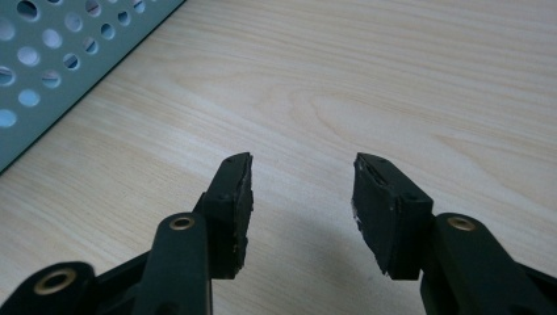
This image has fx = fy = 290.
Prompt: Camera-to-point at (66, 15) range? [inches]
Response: About 6.0 inches.

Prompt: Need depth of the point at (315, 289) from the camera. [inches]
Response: Depth: 4.6 inches.

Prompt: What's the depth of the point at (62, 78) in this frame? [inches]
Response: 6.4 inches or so.

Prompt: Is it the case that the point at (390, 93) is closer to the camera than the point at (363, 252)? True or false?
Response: false

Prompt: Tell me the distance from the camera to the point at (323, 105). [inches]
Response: The camera is 6.5 inches from the point at (323, 105).

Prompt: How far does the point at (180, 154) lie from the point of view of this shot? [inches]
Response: The camera is 6.1 inches from the point at (180, 154).

